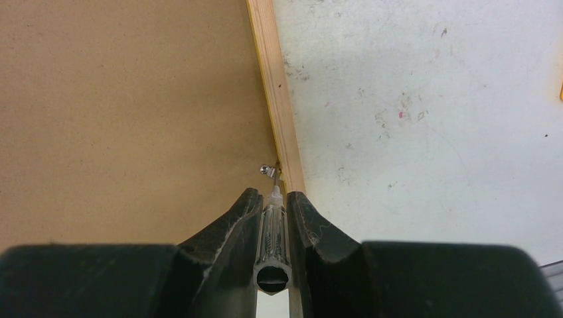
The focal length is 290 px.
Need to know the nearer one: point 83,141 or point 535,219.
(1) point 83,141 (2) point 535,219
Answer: 1
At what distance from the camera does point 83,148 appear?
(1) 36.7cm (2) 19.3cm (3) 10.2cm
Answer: 2
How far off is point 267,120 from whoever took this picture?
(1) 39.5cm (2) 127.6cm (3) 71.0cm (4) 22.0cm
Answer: 4
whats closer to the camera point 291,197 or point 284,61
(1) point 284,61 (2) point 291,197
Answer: 2
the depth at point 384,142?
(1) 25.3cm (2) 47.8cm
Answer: 1
